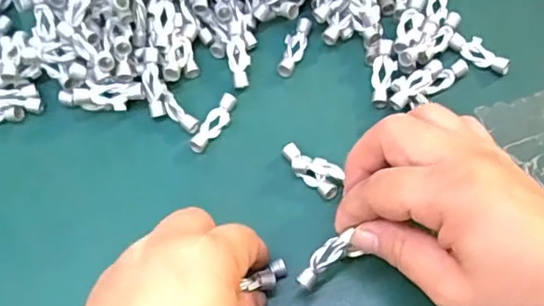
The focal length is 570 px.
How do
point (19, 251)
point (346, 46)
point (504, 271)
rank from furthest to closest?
point (346, 46) → point (19, 251) → point (504, 271)

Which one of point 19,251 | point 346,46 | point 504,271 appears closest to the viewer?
point 504,271

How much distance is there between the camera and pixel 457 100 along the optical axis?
32.6 cm

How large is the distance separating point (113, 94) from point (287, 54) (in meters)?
0.102

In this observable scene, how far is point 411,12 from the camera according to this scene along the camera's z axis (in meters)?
0.340

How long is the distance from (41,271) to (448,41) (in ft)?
0.858

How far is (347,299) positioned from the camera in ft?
0.930

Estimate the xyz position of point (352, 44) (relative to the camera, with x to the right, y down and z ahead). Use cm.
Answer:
(4.9, -6.4, 34.6)

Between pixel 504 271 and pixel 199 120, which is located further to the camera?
pixel 199 120

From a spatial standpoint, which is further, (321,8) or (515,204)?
(321,8)

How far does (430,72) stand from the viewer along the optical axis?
322 mm

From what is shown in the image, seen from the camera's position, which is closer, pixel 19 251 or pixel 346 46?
pixel 19 251

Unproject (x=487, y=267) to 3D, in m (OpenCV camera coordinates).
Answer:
(0.083, 0.044, 0.211)

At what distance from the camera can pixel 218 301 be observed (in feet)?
0.681

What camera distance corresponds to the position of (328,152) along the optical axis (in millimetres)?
315

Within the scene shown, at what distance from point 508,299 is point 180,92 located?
214mm

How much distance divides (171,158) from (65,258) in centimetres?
7.7

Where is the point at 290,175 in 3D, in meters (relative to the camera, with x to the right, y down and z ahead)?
(0.011, 0.013, 0.314)

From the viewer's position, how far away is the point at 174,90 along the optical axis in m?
0.341

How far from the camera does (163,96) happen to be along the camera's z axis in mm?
330

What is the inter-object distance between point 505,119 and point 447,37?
60 millimetres

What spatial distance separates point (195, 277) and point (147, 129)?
5.65 inches

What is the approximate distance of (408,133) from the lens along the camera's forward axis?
0.248 m
